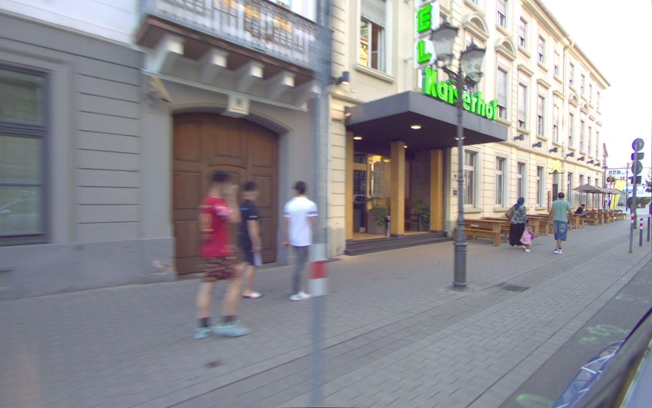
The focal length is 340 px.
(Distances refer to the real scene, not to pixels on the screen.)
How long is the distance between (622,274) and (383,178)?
22.9ft

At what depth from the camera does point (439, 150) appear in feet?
40.1

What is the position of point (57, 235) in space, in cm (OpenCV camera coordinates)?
(-396, 50, 505)

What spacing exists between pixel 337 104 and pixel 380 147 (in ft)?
33.8

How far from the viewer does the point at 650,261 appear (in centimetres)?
845

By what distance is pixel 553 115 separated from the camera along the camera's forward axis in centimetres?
2020

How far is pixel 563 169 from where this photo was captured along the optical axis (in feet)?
64.7

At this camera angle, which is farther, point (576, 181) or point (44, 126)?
point (576, 181)

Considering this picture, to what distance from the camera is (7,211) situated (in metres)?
5.42

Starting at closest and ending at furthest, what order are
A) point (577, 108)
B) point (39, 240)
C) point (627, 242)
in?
1. point (39, 240)
2. point (627, 242)
3. point (577, 108)

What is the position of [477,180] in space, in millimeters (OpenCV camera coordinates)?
(6409, -771, 13883)

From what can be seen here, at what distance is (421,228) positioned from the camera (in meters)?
12.7

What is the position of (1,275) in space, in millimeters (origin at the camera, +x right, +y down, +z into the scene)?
(-4426, 1001, 4655)

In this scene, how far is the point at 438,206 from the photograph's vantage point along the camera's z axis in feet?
40.2

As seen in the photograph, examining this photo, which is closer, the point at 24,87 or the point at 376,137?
the point at 24,87

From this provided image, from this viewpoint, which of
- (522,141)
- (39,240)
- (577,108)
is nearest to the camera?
(39,240)

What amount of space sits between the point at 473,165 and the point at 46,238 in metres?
13.6

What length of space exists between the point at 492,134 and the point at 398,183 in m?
3.17

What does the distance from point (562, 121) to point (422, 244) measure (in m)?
17.4

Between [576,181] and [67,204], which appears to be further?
[576,181]

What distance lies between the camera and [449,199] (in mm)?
12368

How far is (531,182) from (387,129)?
489 inches

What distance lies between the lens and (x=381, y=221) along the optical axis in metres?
11.2
